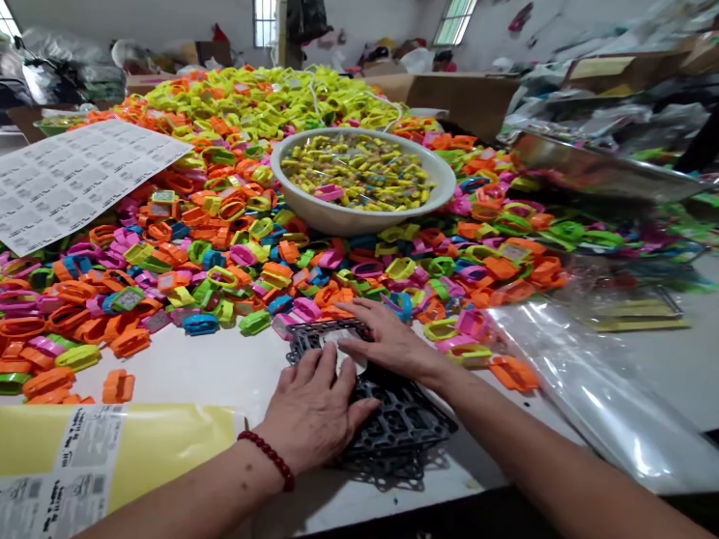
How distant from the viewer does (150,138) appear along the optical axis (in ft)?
1.71

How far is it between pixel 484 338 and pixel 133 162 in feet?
2.43

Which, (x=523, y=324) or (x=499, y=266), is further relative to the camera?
(x=499, y=266)

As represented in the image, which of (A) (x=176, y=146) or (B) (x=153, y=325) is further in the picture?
(A) (x=176, y=146)

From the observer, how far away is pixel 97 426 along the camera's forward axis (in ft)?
0.92

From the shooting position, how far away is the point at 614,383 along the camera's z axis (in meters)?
0.52

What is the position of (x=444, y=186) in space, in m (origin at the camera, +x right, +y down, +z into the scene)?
(0.151, -0.216, 0.661)

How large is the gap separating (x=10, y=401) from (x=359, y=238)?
0.66 meters

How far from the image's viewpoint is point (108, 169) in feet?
1.53

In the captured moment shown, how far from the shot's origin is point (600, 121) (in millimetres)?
3033

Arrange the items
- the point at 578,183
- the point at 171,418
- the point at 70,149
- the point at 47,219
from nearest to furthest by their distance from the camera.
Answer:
the point at 171,418, the point at 47,219, the point at 70,149, the point at 578,183

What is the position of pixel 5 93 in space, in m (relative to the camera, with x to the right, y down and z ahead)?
(-4.350, -2.970, 2.529)

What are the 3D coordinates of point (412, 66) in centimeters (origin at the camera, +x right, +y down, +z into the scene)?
(40.3, -222.2, 264.7)

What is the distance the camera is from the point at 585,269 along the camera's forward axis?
2.056ft

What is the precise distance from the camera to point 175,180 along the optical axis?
557 mm

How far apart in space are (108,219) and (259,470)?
0.56 m

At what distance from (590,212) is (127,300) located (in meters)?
0.92

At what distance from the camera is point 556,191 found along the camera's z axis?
2.582ft

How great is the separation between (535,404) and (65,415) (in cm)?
58.5

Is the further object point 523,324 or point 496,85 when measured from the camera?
point 496,85

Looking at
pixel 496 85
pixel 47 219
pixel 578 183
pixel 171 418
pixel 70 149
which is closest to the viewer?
pixel 171 418

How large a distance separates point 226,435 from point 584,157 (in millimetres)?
826

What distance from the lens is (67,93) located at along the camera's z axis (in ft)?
9.39
